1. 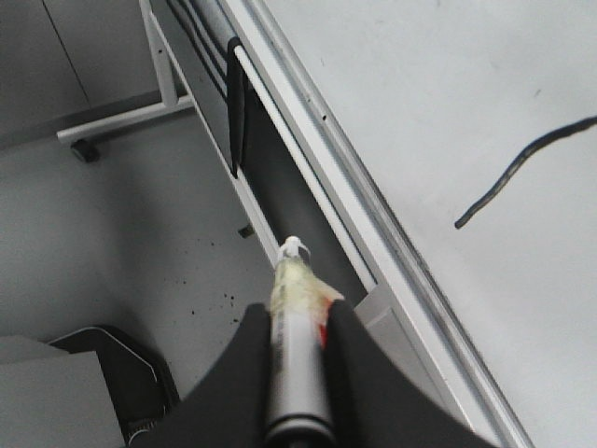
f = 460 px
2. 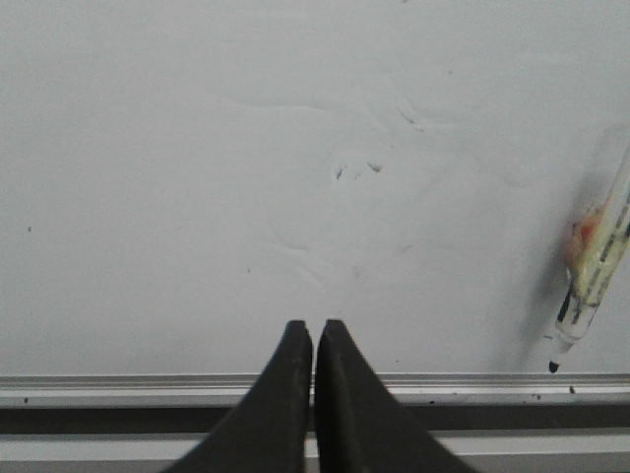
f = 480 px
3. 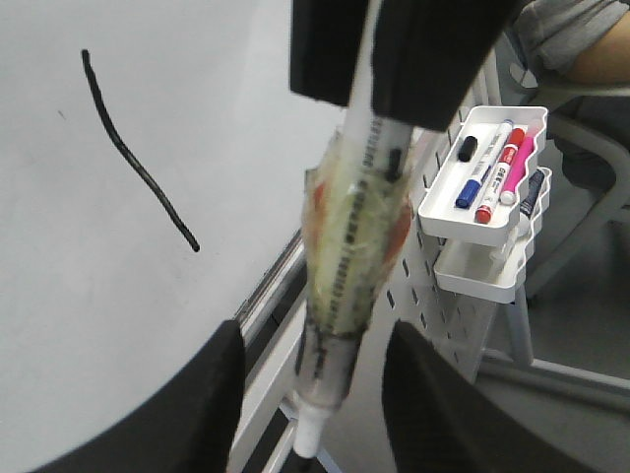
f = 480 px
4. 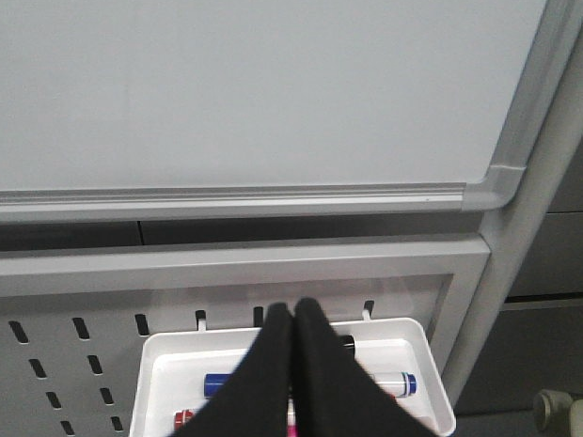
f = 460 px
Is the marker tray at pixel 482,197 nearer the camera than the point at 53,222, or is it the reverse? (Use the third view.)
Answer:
the point at 53,222
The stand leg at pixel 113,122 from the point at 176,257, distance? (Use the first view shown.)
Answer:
41.5 cm
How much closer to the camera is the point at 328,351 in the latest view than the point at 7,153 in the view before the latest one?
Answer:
7.8 cm
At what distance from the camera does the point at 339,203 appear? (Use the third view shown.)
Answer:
9.2 cm
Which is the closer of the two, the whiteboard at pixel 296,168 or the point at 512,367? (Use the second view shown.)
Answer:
the whiteboard at pixel 296,168
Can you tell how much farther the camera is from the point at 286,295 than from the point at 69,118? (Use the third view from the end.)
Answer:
3.4 cm
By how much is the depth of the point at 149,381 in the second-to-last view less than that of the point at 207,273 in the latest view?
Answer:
9.5 cm
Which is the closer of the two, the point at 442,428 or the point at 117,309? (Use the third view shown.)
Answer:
the point at 442,428
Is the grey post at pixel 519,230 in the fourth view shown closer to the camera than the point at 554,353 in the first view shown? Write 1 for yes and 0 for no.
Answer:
0
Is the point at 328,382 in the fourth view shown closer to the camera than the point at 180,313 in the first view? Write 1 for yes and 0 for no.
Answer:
1
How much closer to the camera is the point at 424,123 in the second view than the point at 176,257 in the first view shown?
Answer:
94.3 cm
